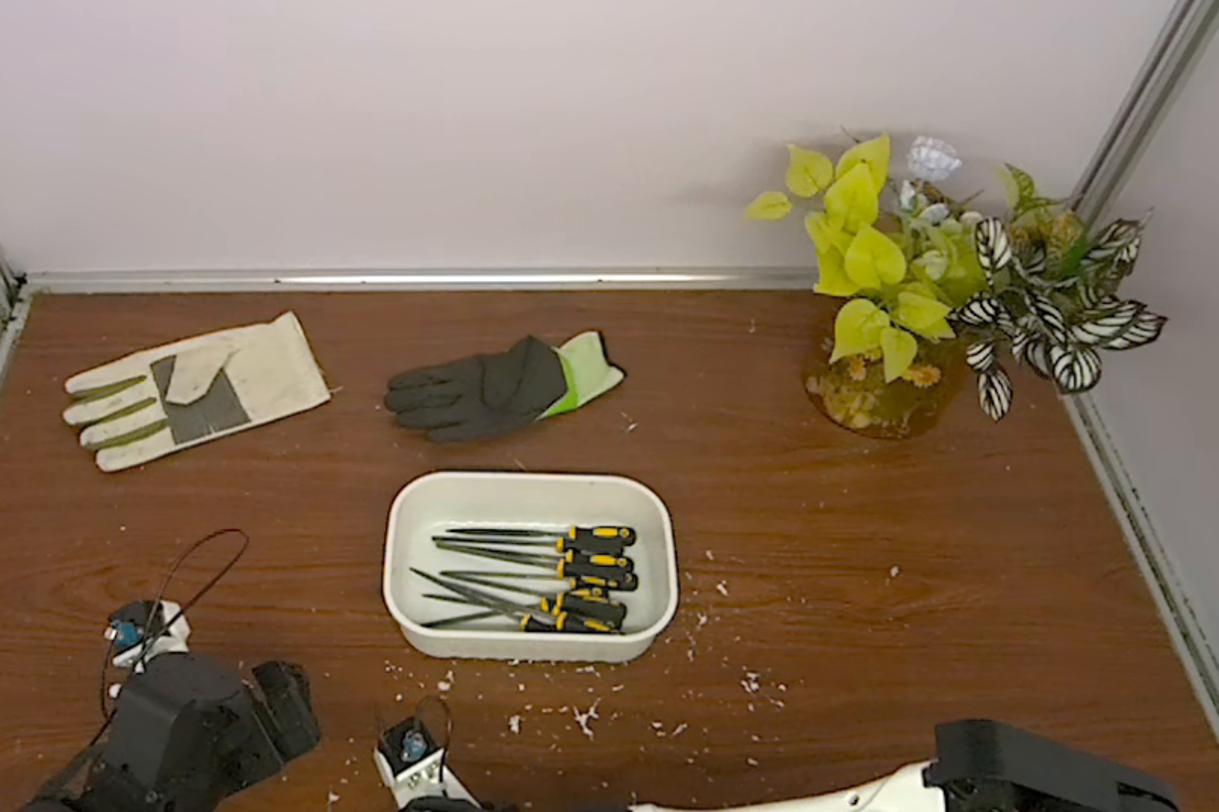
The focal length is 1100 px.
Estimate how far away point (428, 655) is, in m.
0.942
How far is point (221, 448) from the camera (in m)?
1.105
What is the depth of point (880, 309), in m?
0.941
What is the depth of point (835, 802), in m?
0.506
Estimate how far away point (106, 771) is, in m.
0.627
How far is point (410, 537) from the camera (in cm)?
102.2
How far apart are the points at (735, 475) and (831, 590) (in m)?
0.143
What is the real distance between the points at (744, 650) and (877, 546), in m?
0.176
